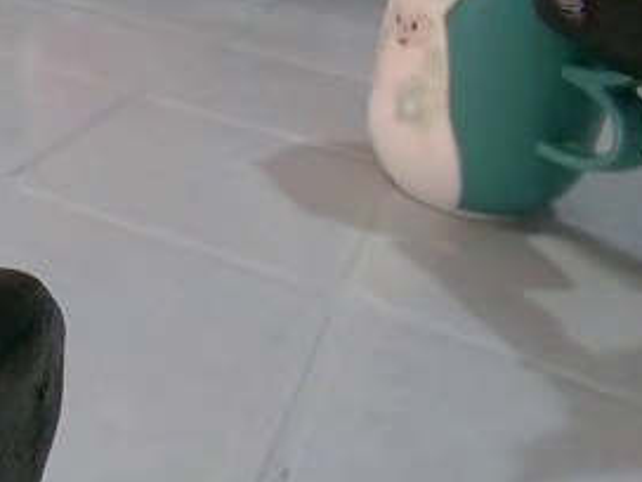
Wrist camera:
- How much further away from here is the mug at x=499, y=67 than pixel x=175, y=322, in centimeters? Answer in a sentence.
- The mug at x=499, y=67 is 5.6 cm farther back.
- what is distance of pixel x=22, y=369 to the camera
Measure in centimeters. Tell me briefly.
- Roughly 8.5 cm.
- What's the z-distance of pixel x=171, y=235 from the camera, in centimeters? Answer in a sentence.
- The depth is 27.9 cm.
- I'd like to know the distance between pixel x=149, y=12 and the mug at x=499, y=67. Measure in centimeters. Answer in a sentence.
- It comes to 27.6 cm.
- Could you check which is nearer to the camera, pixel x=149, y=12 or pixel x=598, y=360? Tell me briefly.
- Going with pixel x=598, y=360.
